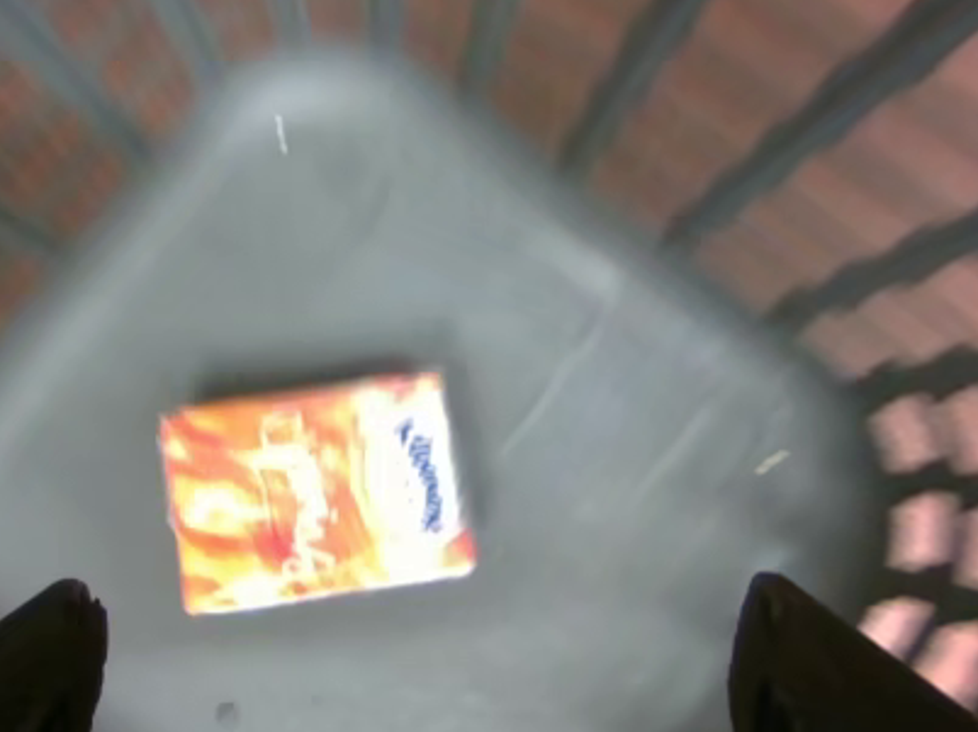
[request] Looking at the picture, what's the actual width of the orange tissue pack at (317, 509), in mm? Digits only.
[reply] 77
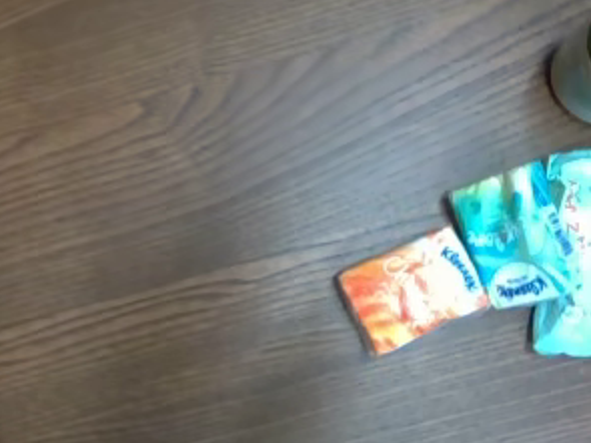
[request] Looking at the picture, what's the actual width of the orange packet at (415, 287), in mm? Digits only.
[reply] 48
